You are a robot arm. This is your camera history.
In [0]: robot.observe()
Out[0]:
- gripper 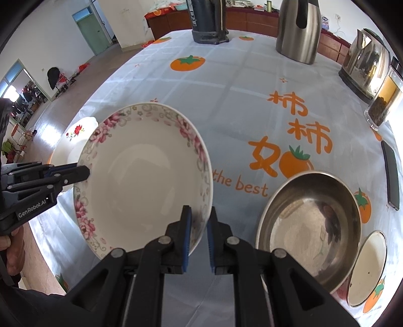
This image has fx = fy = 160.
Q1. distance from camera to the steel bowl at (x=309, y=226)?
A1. 13.2 cm

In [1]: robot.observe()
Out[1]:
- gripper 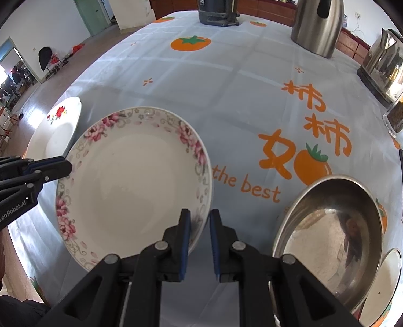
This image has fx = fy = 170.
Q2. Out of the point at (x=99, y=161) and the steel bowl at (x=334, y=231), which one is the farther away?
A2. The point at (x=99, y=161)

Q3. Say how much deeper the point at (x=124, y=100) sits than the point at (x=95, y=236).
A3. 9.4 cm

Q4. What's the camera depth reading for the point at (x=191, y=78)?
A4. 23.3 cm

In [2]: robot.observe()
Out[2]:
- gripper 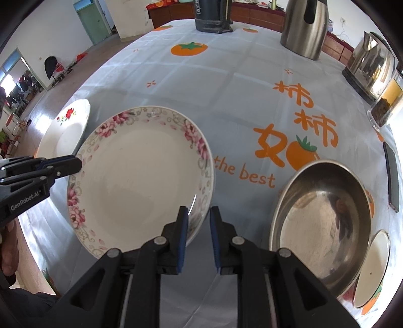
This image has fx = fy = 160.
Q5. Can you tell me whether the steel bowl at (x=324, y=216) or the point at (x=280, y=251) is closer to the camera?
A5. The point at (x=280, y=251)

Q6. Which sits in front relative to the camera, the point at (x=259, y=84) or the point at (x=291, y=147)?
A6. The point at (x=291, y=147)

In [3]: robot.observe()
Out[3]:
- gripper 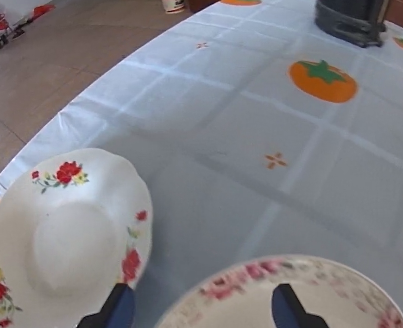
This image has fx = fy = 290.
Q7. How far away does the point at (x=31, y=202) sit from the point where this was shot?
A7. 24.0 cm

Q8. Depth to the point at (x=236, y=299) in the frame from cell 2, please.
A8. 11.5 cm

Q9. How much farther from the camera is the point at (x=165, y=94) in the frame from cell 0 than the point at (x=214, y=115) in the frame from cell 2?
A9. 8.2 cm

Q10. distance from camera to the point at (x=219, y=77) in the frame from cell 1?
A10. 22.9 cm

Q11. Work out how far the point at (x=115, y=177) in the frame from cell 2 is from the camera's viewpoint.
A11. 17.0 cm

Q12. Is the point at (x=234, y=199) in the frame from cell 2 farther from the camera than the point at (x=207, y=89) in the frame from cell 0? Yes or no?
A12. No

